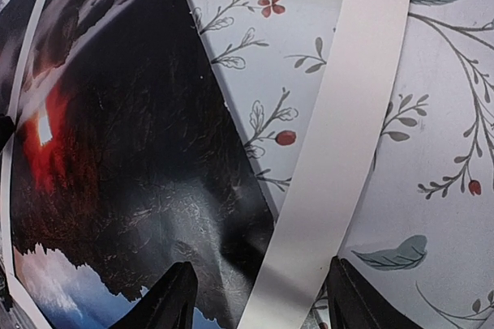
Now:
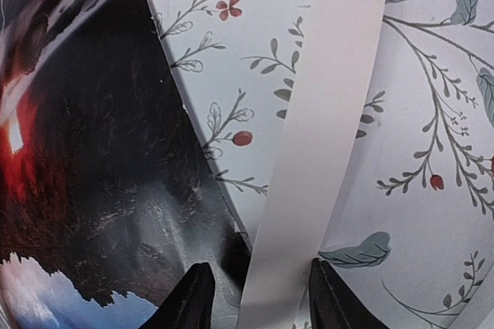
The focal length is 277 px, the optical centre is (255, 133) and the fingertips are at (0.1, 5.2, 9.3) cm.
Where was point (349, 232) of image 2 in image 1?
[388, 234]
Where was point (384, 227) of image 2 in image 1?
[422, 230]
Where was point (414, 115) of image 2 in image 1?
[455, 119]
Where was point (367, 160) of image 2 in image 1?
[409, 163]
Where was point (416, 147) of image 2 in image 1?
[456, 152]
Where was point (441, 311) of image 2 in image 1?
[470, 316]
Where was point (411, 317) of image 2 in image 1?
[441, 320]
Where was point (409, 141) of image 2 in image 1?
[450, 145]
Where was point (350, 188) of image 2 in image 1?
[392, 190]
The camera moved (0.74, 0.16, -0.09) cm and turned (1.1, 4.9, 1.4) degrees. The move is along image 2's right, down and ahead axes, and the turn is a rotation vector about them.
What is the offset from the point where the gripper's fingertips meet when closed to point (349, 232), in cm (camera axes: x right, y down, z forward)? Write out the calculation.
In image 1: (388, 234)
Lens distortion: too large to triangulate
Depth ≈ 9.2 cm
Right of the camera ≈ 3.4 cm
Down from the camera ≈ 3.6 cm
Offset = (right, down, depth) - fingertips = (3.4, 3.6, 9.2) - (0.1, 5.2, 9.3) = (3.3, -1.6, -0.1) cm
If I closed now, would that point be between the fingertips? maybe
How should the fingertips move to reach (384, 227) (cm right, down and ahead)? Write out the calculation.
In image 1: (422, 230)
Lens distortion: too large to triangulate
Depth ≈ 8.9 cm
Right of the camera ≈ 4.6 cm
Down from the camera ≈ 3.4 cm
Offset = (right, down, depth) - fingertips = (4.6, 3.4, 8.9) - (0.1, 5.2, 9.3) = (4.5, -1.8, -0.4) cm
If I closed now, would that point be between the fingertips? maybe
